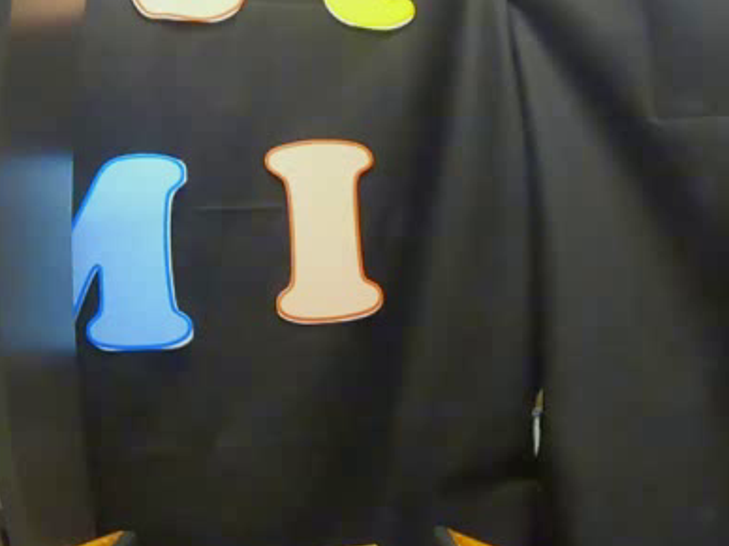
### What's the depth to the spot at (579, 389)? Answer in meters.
The depth is 0.784 m.

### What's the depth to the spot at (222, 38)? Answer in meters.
The depth is 0.784 m.

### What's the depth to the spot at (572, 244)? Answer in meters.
The depth is 0.807 m.

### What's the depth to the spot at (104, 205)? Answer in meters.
The depth is 0.674 m.

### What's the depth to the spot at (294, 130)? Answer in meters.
The depth is 0.805 m.

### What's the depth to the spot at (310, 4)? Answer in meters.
The depth is 0.852 m.

